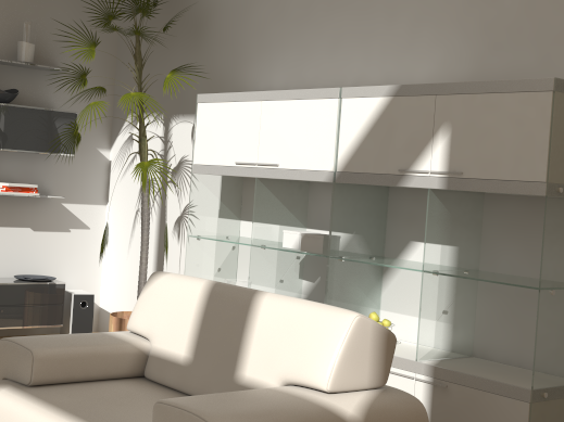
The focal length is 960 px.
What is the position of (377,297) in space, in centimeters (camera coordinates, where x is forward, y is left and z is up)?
(508, -50, -45)

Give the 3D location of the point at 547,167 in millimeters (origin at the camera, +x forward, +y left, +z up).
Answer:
(3918, -1058, 175)

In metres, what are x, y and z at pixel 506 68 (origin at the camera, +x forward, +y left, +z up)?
(4.56, -1.05, 0.67)

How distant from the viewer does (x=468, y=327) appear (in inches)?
182

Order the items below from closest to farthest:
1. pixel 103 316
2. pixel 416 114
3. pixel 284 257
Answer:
pixel 416 114 < pixel 284 257 < pixel 103 316

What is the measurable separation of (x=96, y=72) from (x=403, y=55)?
113 inches

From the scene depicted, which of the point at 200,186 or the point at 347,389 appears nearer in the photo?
the point at 347,389

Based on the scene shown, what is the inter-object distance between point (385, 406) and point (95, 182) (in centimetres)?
439

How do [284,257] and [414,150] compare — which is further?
[284,257]

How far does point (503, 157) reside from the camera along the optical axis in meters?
4.07

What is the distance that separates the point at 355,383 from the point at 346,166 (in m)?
1.72

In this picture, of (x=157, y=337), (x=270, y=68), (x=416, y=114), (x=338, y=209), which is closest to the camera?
(x=157, y=337)

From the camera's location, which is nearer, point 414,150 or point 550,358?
point 550,358

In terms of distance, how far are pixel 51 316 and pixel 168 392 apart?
3179mm

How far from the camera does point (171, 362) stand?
375cm

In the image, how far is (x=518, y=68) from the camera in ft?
14.8

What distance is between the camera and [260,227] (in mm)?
5318

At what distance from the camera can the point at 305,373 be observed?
322 cm

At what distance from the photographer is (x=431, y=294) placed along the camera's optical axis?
442 centimetres

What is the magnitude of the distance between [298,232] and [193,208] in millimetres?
870

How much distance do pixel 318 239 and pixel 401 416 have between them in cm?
186

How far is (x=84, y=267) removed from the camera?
23.4ft

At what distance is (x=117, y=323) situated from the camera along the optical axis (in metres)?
6.22
